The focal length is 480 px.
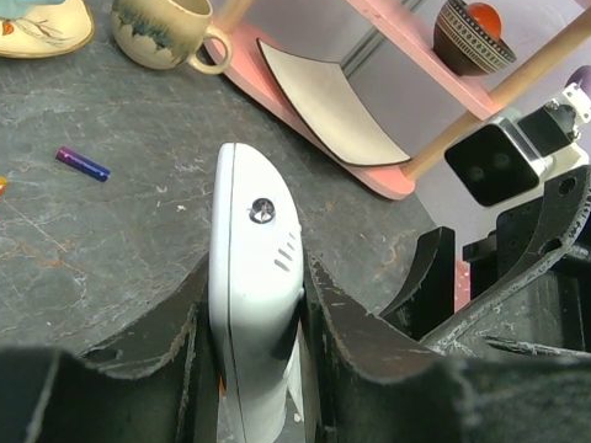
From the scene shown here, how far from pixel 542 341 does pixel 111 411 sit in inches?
6.67

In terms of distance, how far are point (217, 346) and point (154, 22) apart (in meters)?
0.449

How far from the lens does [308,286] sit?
0.117 meters

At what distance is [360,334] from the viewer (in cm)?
8.9

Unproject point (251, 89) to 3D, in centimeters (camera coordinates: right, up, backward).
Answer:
(-5.7, 17.1, -61.6)

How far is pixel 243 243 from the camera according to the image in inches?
3.80

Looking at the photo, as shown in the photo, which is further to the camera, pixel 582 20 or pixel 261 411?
pixel 582 20

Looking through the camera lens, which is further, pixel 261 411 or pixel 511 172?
pixel 511 172

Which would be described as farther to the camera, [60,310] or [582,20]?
[582,20]

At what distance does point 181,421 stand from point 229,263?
0.033 metres

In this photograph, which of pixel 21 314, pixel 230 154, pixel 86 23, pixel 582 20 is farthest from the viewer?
pixel 582 20

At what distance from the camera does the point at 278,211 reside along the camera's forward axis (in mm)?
102

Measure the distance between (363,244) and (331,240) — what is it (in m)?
0.063

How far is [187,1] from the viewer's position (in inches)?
20.68

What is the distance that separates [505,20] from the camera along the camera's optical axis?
78.0 cm

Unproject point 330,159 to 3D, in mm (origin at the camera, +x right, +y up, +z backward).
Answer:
(49, 89, -692)

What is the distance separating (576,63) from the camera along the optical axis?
703mm

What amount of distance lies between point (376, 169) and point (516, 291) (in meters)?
0.538

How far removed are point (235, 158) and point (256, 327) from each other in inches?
1.46

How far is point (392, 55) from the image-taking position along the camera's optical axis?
3.019ft

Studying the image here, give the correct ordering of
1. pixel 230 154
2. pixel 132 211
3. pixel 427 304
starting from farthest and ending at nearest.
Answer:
pixel 132 211 → pixel 427 304 → pixel 230 154

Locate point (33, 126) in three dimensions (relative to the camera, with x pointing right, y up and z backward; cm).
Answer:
(-21.3, 7.8, -37.7)

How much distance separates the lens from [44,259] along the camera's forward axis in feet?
1.042
